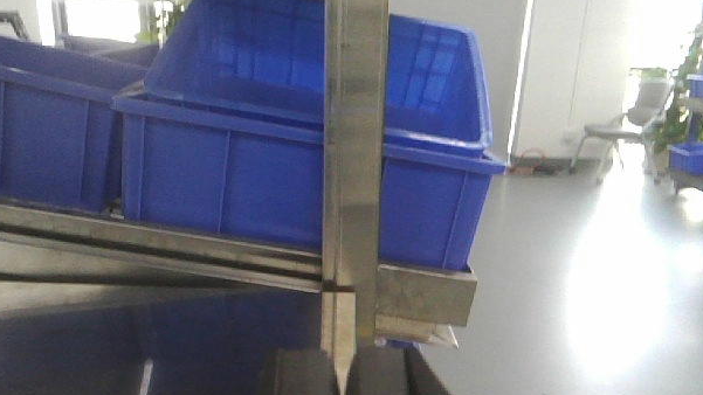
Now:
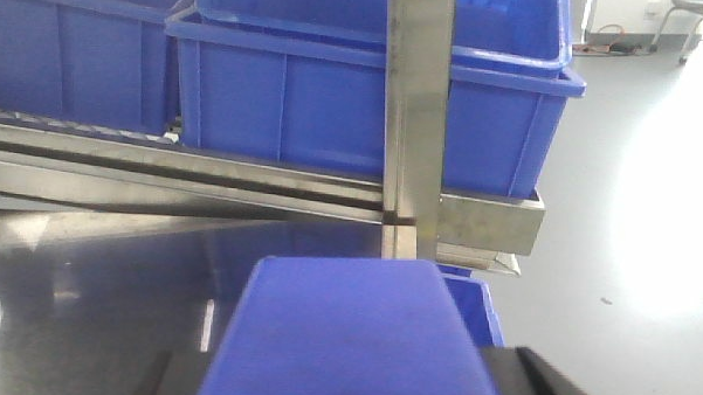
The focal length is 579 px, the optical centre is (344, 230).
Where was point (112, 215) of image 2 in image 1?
[41, 285]
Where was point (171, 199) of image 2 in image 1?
[106, 268]
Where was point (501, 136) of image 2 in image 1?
[432, 210]
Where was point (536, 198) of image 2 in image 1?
[468, 270]
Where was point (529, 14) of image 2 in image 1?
[454, 111]
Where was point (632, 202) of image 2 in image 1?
[564, 305]
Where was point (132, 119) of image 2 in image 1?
[72, 196]
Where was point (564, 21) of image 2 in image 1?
[484, 112]
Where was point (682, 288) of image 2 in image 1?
[618, 386]
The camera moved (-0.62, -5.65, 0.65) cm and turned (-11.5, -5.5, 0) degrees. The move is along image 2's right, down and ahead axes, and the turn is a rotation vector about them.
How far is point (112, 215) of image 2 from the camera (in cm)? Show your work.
Same point in image 1: (41, 285)
Lens distortion: small
Without the rotation = (41, 285) rotated by (11.5, 5.5, 0) degrees = (108, 168)
Shift in y = 168 − 215 = -47 px
Pixels from centre = 168 − 230 = -62 px
Depth = (focal length × move down − pixels from centre × move ahead) / shift = (579 × (-5.65) − (-62) × 0.65) / (-47) = (-3271.35 − (-40.3)) / (-47) = -3231.05 / (-47) = 68.7 cm
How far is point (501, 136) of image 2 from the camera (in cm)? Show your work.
Same point in image 1: (432, 210)
Lens distortion: small
Without the rotation = (432, 210) rotated by (11.5, 5.5, 0) degrees = (493, 90)
Shift in y = 90 − 136 = -46 px
Pixels from centre = 90 − 230 = -140 px
Depth = (focal length × move down − pixels from centre × move ahead) / shift = (579 × (-5.65) − (-140) × 0.65) / (-46) = (-3271.35 − (-91)) / (-46) = -3180.35 / (-46) = 69.1 cm
